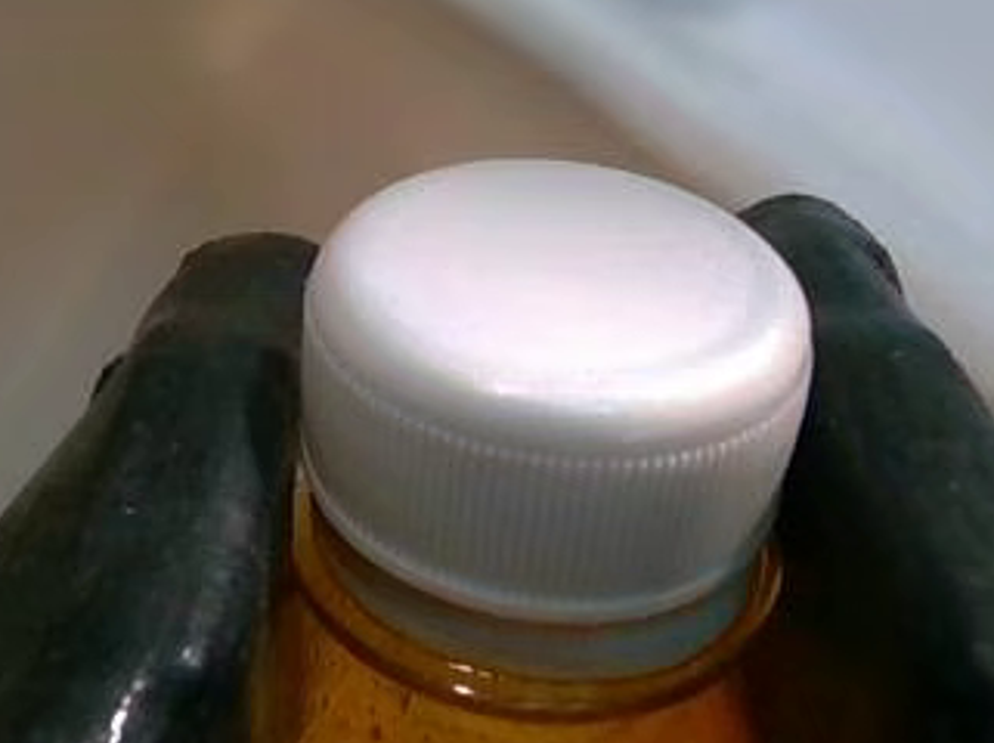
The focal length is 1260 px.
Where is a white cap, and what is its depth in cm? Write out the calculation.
Position in the image: (562, 351)
Endpoints: (305, 358), (784, 461)
Size in pixels = √((784 - 305)² + (461 - 358)²) = 490 px
True size ≈ 2.6 cm
Depth = focal length × true size / size in pixels = 1260 × 2.6 / 490 = 6.7 cm
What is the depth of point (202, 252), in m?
0.09
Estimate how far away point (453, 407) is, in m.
0.06
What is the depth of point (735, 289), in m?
0.07
